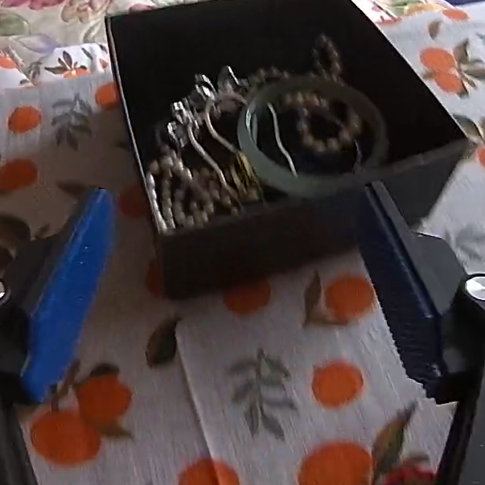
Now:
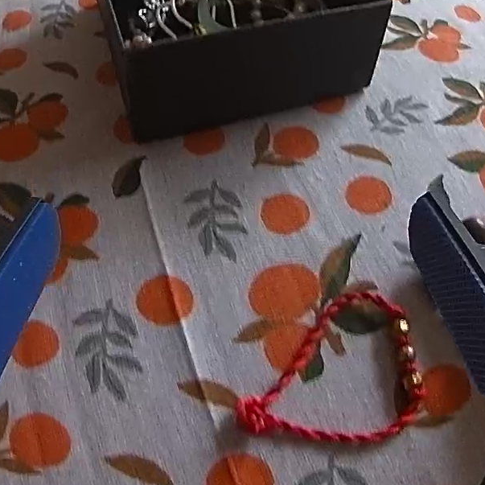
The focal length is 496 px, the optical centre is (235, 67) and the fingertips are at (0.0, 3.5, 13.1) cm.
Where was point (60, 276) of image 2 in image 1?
[93, 455]
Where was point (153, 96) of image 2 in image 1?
[189, 256]
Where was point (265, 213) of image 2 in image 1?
[316, 384]
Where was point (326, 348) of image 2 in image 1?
out of view
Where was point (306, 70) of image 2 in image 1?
[366, 220]
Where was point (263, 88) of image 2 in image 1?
[317, 242]
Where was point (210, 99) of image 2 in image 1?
[257, 260]
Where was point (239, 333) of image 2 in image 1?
out of view
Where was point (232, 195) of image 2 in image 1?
[279, 363]
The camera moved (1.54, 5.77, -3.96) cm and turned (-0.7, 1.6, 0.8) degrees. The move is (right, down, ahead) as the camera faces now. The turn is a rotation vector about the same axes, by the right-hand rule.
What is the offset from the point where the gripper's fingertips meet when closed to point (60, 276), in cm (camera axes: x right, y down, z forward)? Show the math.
Same point in image 1: (93, 455)
Lens distortion: too large to triangulate
Estimated depth: about 17.2 cm
Right of the camera: about -6.8 cm
Down from the camera: about 8.1 cm
From the fingertips = (right, down, depth) - fingertips = (-6.8, 8.1, 17.2) - (0.0, 3.5, 13.1) = (-6.8, 4.6, 4.1) cm
Between the fingers? no
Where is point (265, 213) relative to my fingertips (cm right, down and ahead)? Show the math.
Same point in image 1: (316, 384)
Lens distortion: too large to triangulate
Estimated depth: about 20.1 cm
Right of the camera: about 1.2 cm
Down from the camera: about 6.1 cm
From the fingertips = (right, down, depth) - fingertips = (1.2, 6.1, 20.1) - (0.0, 3.5, 13.1) = (1.2, 2.6, 7.0) cm
Between the fingers? no
